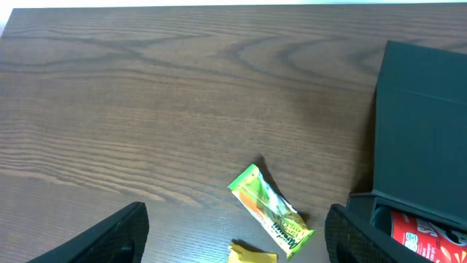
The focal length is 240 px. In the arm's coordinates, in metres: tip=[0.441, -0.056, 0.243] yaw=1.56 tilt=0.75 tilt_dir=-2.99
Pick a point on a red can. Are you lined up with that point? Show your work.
Red can: pixel (438, 244)
Going straight down, the gripper lands at: (259, 205)
Gap right in the picture ≈ 0.172 m
Gap up in the picture ≈ -0.033 m
Picture right, in the arm's axes = (cos(yaw), sin(yaw)) = (cos(1.56), sin(1.56)) = (0.011, 1.000)
Picture up, in the arm's axes = (-sin(yaw), cos(yaw)) = (-1.000, 0.011)
Move = gap right * picture right + gap up * picture up = 0.172 * (0.011, 1.000) + (-0.033) * (-1.000, 0.011) = (0.035, 0.172) m
Target = tip + move = (0.441, -0.056) + (0.035, 0.172) = (0.476, 0.116) m
Length of the move = sqrt(0.035^2 + 0.172^2) = 0.176 m
Lined up (within 0.02 m)? 0.176 >= 0.02, so no
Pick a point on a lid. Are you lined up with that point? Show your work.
Lid: pixel (420, 137)
Going straight down, the gripper lands at: (259, 205)
Gap right in the picture ≈ 0.198 m
Gap up in the picture ≈ 0.081 m
Picture right, in the arm's axes = (cos(yaw), sin(yaw)) = (cos(1.56), sin(1.56)) = (0.011, 1.000)
Picture up, in the arm's axes = (-sin(yaw), cos(yaw)) = (-1.000, 0.011)
Move = gap right * picture right + gap up * picture up = 0.198 * (0.011, 1.000) + 0.081 * (-1.000, 0.011) = (-0.079, 0.199) m
Target = tip + move = (0.441, -0.056) + (-0.079, 0.199) = (0.362, 0.143) m
Length of the move = sqrt((-0.079)^2 + 0.199^2) = 0.214 m
Lined up (within 0.02 m)? 0.214 >= 0.02, so no
